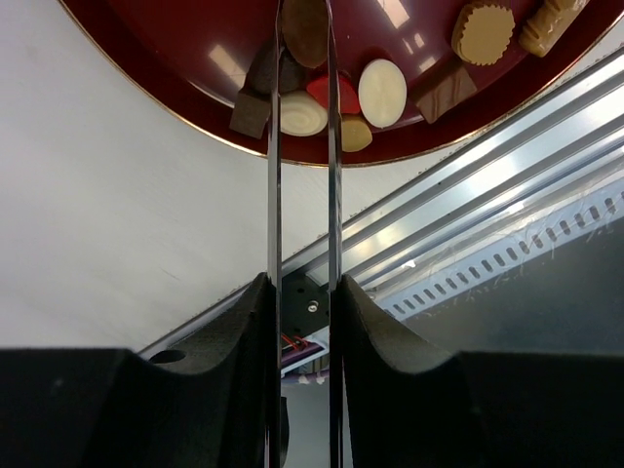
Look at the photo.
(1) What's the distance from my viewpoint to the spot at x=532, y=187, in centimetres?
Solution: 27.9 cm.
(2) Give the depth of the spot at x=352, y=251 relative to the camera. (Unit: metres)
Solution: 0.322 m.
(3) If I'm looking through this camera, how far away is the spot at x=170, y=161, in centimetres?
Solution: 26.8 cm.
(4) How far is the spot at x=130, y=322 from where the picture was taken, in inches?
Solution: 15.3 in.
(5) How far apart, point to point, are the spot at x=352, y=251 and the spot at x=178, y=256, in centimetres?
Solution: 14.8 cm.
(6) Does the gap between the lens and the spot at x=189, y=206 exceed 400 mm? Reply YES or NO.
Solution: NO.
